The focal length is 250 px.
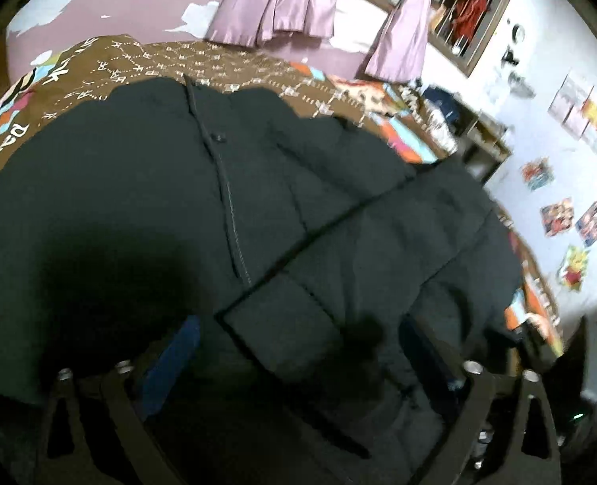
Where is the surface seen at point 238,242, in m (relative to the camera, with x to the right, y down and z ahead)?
(-0.032, 0.000, 0.129)

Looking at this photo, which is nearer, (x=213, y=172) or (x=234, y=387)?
(x=234, y=387)

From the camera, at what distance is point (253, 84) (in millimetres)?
377

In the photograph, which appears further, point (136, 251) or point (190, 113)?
point (190, 113)

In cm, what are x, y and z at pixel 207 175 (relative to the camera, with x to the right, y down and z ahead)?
(-5.6, -4.2, 14.1)

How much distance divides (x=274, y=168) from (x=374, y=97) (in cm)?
91.2

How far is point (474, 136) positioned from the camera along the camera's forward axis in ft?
3.633

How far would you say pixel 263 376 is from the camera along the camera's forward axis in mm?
105

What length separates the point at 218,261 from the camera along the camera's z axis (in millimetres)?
119

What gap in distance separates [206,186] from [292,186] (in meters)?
0.064

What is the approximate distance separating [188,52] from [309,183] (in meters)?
0.733

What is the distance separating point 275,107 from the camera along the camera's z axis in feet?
0.774

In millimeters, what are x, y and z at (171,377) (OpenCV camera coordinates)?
(-46, 49, 70)

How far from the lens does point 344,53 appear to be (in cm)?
86.8

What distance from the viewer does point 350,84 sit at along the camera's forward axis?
2.751 feet

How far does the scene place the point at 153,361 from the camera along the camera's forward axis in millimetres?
63

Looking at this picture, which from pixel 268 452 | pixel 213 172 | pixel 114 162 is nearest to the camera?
pixel 268 452

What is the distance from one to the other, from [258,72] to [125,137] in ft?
1.550

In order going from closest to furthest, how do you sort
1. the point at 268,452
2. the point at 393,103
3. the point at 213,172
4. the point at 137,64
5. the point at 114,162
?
the point at 268,452 < the point at 114,162 < the point at 213,172 < the point at 137,64 < the point at 393,103

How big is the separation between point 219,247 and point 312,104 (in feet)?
1.209

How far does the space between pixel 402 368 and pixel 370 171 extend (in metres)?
0.180

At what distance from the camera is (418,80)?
1064mm

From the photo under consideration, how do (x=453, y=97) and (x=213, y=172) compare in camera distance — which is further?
(x=453, y=97)
